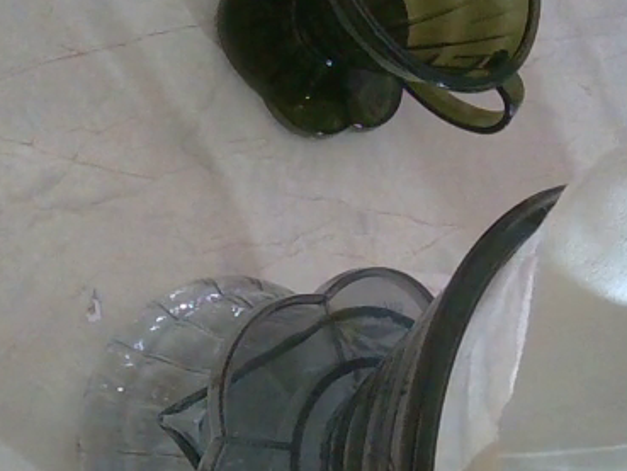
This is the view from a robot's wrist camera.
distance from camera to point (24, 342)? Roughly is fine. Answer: It's about 22 centimetres away.
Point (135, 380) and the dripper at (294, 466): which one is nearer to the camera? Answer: Pretty sure it's the dripper at (294, 466).
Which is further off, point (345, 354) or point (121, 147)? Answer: Farther: point (121, 147)
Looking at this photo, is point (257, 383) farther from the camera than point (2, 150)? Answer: No
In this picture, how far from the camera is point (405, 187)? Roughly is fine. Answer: Close to 32 centimetres.
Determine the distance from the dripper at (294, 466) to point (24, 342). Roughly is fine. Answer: About 12 centimetres.
